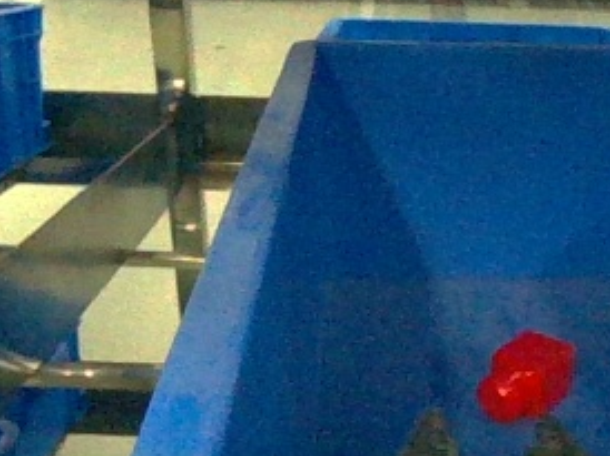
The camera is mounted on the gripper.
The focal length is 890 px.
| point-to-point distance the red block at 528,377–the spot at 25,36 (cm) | 72.3 |
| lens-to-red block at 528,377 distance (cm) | 47.7 |
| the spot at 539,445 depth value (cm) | 8.9 |
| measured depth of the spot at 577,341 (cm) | 55.3 |
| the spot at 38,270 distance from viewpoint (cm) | 63.9 |
